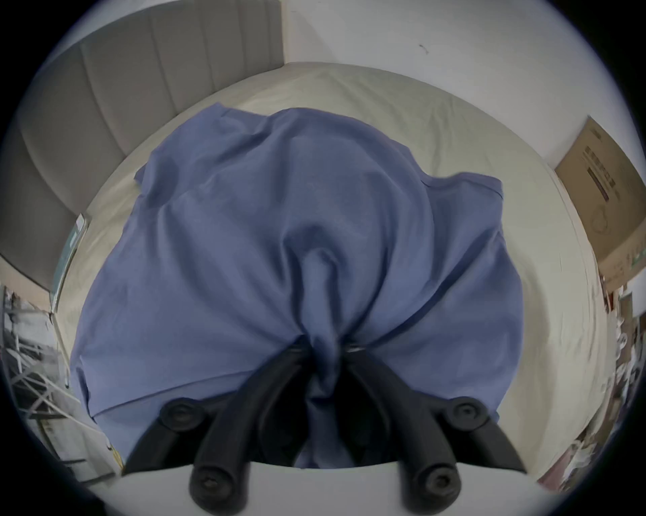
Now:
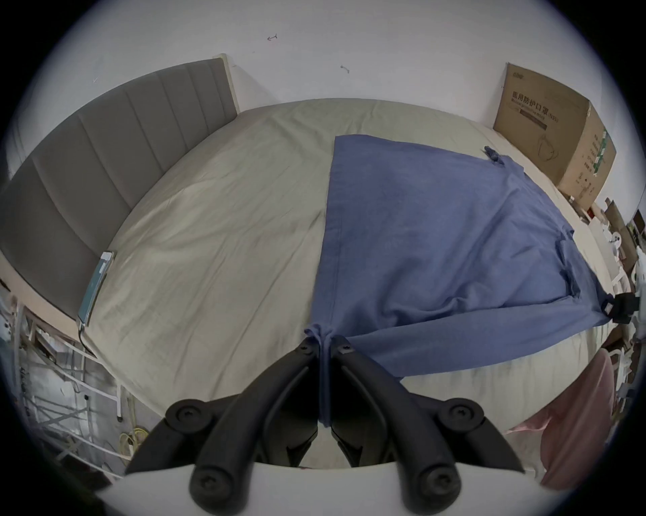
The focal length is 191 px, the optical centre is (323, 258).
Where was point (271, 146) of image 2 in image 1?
[329, 108]
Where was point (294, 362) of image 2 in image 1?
on the gripper
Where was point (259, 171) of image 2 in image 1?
hidden
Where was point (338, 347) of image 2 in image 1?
on the gripper
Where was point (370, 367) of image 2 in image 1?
on the gripper
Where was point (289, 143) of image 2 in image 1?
[356, 111]
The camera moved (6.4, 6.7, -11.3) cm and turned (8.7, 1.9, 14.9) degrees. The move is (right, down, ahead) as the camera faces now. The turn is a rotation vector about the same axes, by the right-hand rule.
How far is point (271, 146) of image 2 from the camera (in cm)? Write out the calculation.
Same point in image 1: (329, 108)
Lens distortion: too large to triangulate
Depth ≈ 38.1 cm
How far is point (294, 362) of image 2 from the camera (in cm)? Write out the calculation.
Same point in image 1: it moves with the camera, so can't triangulate
Depth ≈ 7.8 cm
